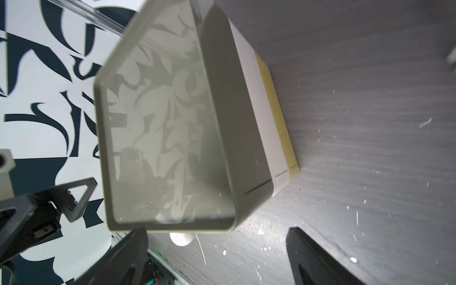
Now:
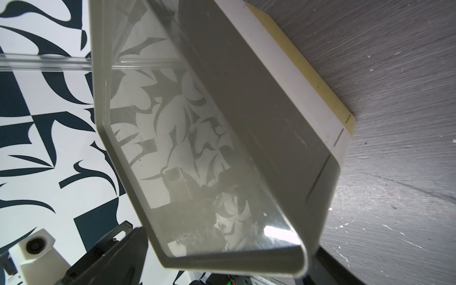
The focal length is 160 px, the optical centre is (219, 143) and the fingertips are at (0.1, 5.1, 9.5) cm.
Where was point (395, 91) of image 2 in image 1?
[326, 161]
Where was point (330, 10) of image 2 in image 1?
[307, 88]
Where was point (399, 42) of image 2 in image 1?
[337, 130]
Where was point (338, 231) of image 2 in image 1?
[262, 252]
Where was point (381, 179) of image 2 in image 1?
[301, 219]
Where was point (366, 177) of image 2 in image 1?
[293, 215]
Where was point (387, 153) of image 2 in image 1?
[310, 202]
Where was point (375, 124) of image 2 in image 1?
[309, 178]
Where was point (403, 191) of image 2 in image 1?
[311, 232]
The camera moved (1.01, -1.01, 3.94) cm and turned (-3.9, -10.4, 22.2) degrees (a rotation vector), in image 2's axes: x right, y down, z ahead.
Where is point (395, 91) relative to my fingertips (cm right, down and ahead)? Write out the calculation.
In image 1: (326, 161)
Lens distortion: small
Without the rotation = (326, 161) rotated by (3.9, 10.4, -22.2) degrees = (371, 98)
Shift in x = 371 - 395 = -24 px
Pixels from centre = 371 - 219 = 152 px
Depth = (focal length * move right - pixels from centre * move ahead) / shift = (160 * 1.01 - 152 * 3.94) / (-24) = (161.6 - 598.88) / (-24) = -437.28 / (-24) = 18.2 cm
Right of the camera ~ 20.1 cm
Down from the camera ~ -5.6 cm
From the fingertips = (right, down, depth) - fingertips = (20.1, -5.6, 18.2) - (0.1, 5.1, 9.5) = (20.0, -10.7, 8.7) cm
Between the fingers? no
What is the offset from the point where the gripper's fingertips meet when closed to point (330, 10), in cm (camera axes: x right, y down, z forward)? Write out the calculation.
In image 1: (307, 88)
Lens distortion: small, but non-square pixels can throw off triangulation
Depth by eye ~ 18.9 cm
Right of the camera ~ 13.2 cm
Down from the camera ~ -14.8 cm
From the fingertips = (right, down, depth) - fingertips = (13.2, -14.8, 18.9) - (0.1, 5.1, 9.5) = (13.1, -19.9, 9.4) cm
Between the fingers? no
